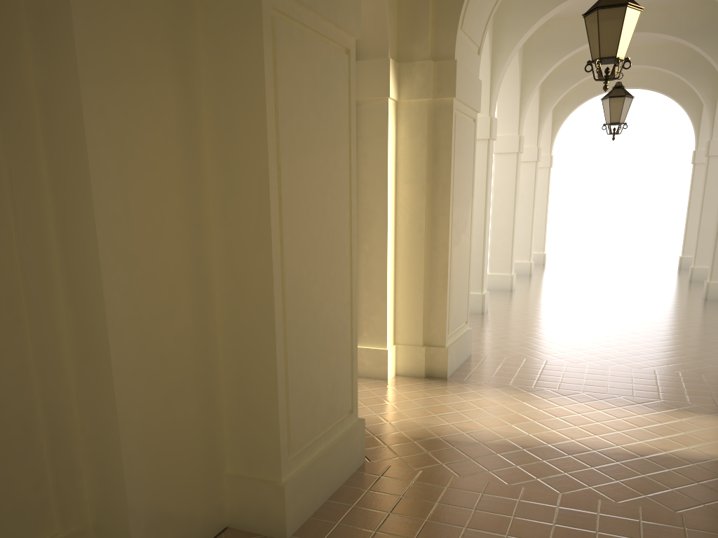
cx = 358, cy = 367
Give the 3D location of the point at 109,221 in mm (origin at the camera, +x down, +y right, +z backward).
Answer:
(-766, -1319, -3239)

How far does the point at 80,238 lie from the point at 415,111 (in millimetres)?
5544

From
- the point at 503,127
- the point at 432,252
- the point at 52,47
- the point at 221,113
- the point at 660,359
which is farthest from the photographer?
the point at 503,127

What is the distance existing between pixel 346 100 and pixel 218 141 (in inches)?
52.1

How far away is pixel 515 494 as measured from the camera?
5.05 meters

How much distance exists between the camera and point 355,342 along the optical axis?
17.6ft

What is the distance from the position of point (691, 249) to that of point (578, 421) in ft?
59.3

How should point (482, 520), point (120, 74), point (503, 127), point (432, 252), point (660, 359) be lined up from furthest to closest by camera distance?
point (503, 127), point (660, 359), point (432, 252), point (482, 520), point (120, 74)

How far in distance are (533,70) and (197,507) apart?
585 inches

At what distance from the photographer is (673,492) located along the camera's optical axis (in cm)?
509

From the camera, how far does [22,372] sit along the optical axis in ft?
10.6

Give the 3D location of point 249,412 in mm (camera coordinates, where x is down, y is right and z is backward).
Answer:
(324, -770, -4311)

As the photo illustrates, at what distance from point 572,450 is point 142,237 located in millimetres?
4403

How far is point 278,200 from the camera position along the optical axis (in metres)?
3.94

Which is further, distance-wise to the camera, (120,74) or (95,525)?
(95,525)

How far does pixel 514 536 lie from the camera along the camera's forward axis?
4422mm

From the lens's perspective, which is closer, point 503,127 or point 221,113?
point 221,113

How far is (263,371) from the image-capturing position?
4177 mm

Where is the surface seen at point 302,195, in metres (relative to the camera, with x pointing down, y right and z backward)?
(-1.18, -0.39, -4.23)

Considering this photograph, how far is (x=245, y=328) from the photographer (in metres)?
4.15

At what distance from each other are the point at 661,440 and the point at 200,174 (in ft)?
16.6

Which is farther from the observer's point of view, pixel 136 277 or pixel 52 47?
pixel 136 277

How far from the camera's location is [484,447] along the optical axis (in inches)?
237
